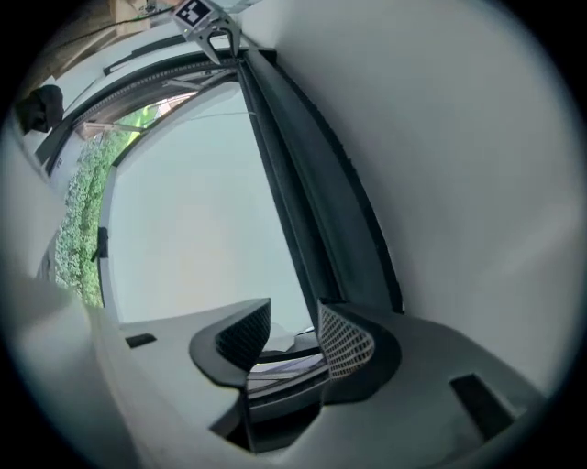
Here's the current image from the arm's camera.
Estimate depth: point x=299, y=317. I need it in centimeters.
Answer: 24.0 centimeters
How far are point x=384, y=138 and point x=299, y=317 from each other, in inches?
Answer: 13.1 inches
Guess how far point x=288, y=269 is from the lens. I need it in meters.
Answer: 0.257 meters
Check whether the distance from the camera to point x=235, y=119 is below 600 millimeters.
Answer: Yes
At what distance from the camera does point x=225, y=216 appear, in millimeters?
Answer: 279 millimeters
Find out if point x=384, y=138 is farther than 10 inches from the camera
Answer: No
